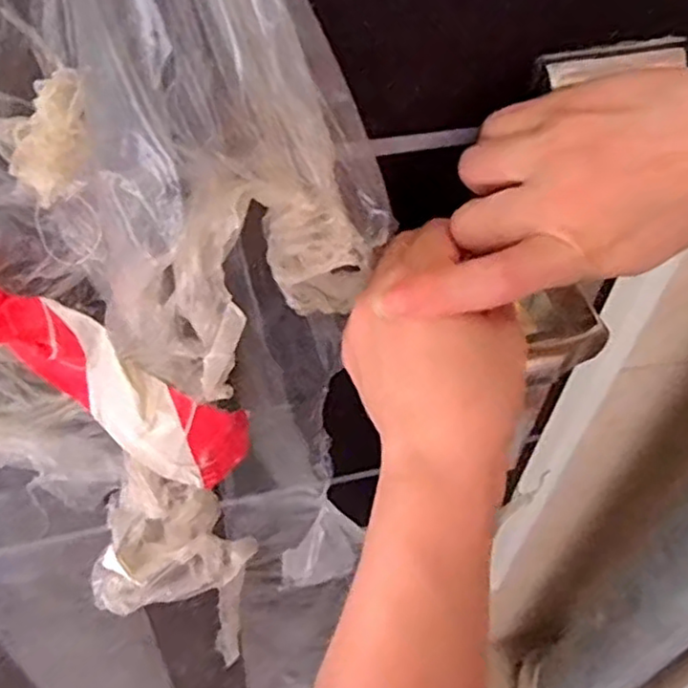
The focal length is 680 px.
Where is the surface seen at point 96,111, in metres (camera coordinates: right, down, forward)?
(-0.077, -0.073, 0.206)

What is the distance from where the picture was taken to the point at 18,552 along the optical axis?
1.454 feet

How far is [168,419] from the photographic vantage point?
1.042ft

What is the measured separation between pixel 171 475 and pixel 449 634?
0.161 metres

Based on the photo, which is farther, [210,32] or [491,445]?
[491,445]

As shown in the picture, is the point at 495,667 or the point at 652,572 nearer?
the point at 652,572

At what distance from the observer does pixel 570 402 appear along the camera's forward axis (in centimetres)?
69.2

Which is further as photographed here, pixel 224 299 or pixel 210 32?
pixel 224 299

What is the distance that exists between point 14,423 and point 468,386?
0.202 m

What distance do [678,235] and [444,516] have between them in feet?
0.434

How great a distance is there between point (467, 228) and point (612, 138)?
0.193 feet

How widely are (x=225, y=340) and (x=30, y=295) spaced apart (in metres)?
0.086

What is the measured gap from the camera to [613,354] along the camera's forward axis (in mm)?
667

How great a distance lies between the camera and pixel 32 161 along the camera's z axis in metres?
0.209

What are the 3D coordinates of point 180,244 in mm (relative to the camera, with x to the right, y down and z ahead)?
(-57, -35, 232)

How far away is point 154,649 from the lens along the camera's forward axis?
63.4cm

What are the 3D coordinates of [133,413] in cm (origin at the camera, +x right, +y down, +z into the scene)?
(-9.9, 3.2, 31.3)

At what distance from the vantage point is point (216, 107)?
224 millimetres

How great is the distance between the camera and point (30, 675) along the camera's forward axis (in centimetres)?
57.7

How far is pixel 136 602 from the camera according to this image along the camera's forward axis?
0.364 meters

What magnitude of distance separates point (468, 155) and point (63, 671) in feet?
1.890

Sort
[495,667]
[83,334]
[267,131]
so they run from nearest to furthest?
[267,131] < [83,334] < [495,667]

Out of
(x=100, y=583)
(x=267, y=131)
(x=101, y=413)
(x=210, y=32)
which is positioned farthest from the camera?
(x=100, y=583)
